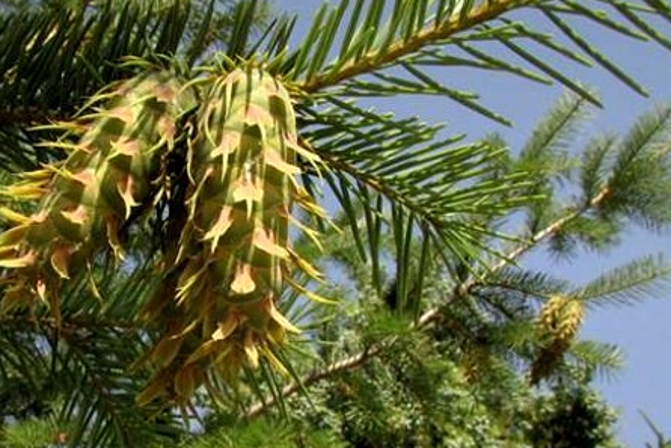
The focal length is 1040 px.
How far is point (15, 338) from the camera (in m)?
0.33
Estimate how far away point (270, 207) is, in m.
0.20
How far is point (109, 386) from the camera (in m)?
0.32
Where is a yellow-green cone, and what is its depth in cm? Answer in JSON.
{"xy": [231, 240], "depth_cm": 19.5}
